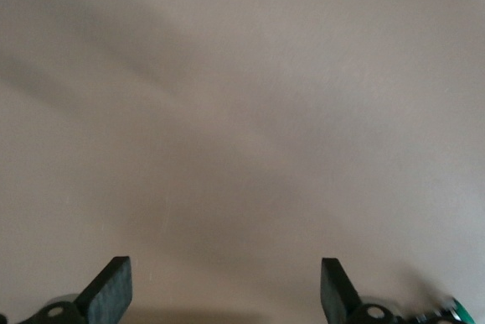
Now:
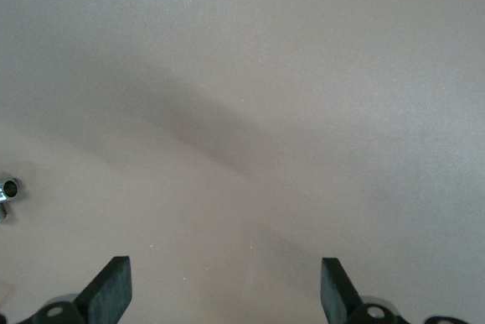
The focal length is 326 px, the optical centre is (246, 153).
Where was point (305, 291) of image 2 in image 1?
[212, 232]
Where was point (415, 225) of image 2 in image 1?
[303, 180]
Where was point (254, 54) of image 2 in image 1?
[176, 24]
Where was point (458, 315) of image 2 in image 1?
[325, 242]
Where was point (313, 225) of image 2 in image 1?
[222, 180]
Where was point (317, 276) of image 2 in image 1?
[223, 220]
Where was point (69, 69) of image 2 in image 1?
out of view
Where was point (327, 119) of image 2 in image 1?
[241, 92]
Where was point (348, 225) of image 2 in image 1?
[252, 180]
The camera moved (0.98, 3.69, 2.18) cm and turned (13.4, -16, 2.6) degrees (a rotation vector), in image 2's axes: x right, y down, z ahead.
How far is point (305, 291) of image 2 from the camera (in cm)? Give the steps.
In image 1: (212, 232)
Lens distortion: small
With the camera's turn undone = (212, 232) rotated by (-13.4, 16, -2.6) degrees = (311, 321)
Parallax in y = 321 − 291 = 30 px
Pixels from centre = 321 − 153 = 168 px
Depth = (focal length × move down − pixels from centre × move ahead) / parallax = (326 × 3.69 − 168 × 2.18) / 30 = (1202.94 − 366.24) / 30 = 836.7 / 30 = 27.9 cm
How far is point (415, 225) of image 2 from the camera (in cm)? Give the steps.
In image 1: (303, 180)
Lens distortion: small
With the camera's turn undone = (303, 180) rotated by (-13.4, 16, -2.6) degrees = (414, 262)
Parallax in y = 262 − 225 = 37 px
Pixels from centre = 262 − 153 = 109 px
Depth = (focal length × move down − pixels from centre × move ahead) / parallax = (326 × 3.69 − 109 × 2.18) / 37 = (1202.94 − 237.62) / 37 = 965.32 / 37 = 26.1 cm
